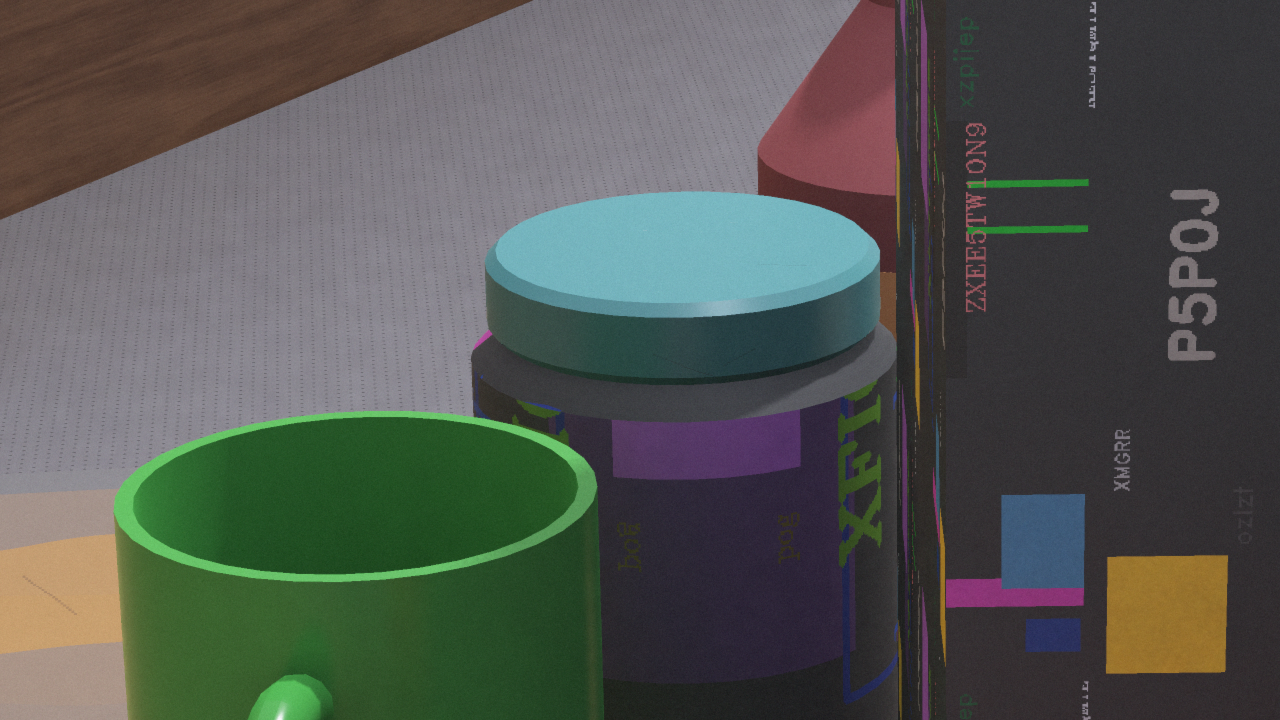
Q: Which is nearer to the camera, would you say: the spot at pixel 681,183 or the jar at 715,443? Use a full sentence.
A: The nearer to the camera, of the spot at pixel 681,183 and the jar at 715,443, is the jar at 715,443.
Q: Which is nearer to the camera, would you say: the spot at pixel 40,90 or the spot at pixel 283,433? Use a full sentence.
A: The nearer to the camera, of the spot at pixel 40,90 and the spot at pixel 283,433, is the spot at pixel 283,433.
Q: Which is nearer to the camera, would you say: the spot at pixel 986,213 or the spot at pixel 539,199? Use a full sentence.
A: The nearer to the camera, of the spot at pixel 986,213 and the spot at pixel 539,199, is the spot at pixel 986,213.
Q: Which is nearer to the camera, would you say: the spot at pixel 644,183 or the spot at pixel 268,411? Use a full sentence.
A: The nearer to the camera, of the spot at pixel 644,183 and the spot at pixel 268,411, is the spot at pixel 268,411.
Q: Give me the direct distance from the jar at 715,443 to the spot at pixel 283,433. Use a full sentence.
A: Measured point to point, the jar at 715,443 and the spot at pixel 283,433 are 0.08 m apart.
